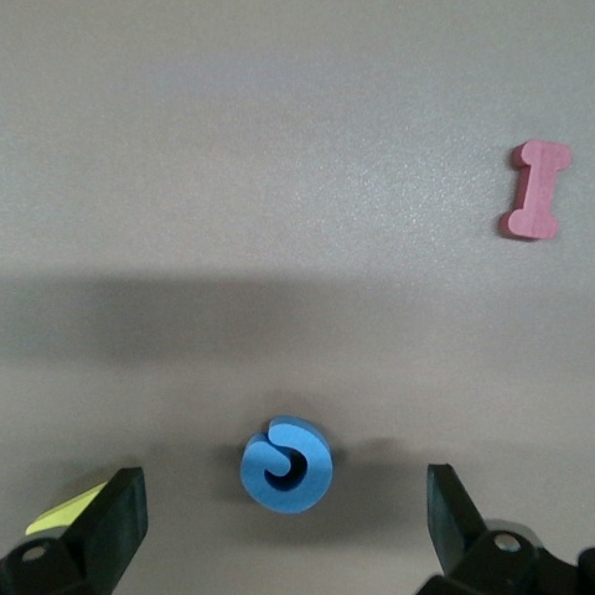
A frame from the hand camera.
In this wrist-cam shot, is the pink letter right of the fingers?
Yep
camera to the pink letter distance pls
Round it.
Roughly 16 cm
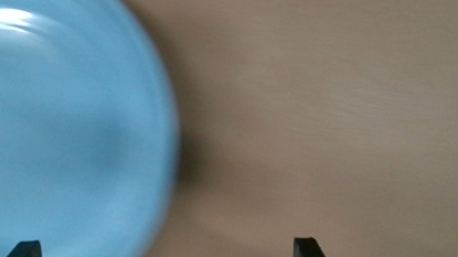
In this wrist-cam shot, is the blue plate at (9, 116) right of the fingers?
Nope
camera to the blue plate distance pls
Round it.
Roughly 24 cm
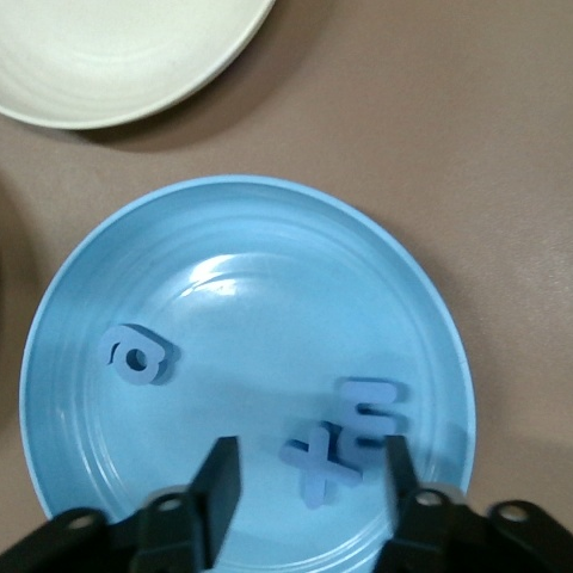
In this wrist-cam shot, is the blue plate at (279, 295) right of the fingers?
Nope
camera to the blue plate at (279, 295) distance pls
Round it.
Roughly 21 cm
